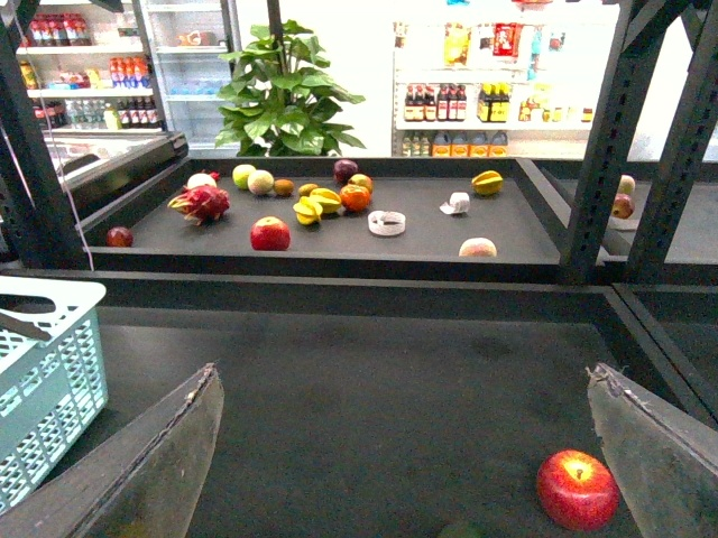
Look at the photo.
the dragon fruit @ (203, 204) longest dimension - 13.7 cm
grip width for the dragon fruit @ (203, 204) - 9.3 cm
spatial distance the basket @ (53, 386) to the red apple @ (270, 230) - 58.8 cm
more remote of the red apple @ (270, 230) and the basket - the red apple
the dragon fruit @ (203, 204) distance from lens - 118.6 cm
